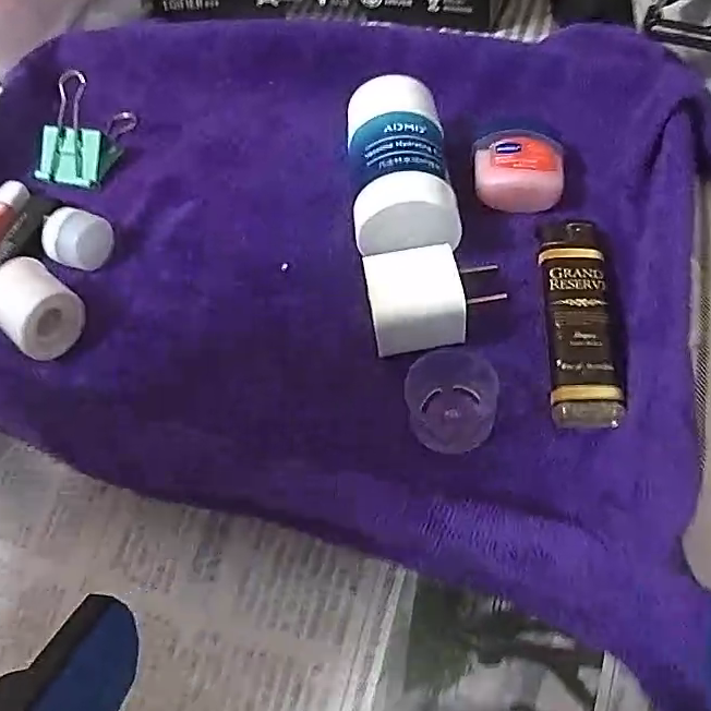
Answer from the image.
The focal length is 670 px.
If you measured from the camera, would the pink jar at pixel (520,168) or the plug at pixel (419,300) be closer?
The plug.
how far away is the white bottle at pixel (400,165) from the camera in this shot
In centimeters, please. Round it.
21 centimeters.
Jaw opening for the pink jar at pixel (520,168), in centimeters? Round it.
3 centimeters.
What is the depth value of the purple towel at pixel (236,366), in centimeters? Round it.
22 centimeters.
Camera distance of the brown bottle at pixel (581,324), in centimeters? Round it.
21 centimeters.
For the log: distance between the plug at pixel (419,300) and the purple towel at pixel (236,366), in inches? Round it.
3 inches.
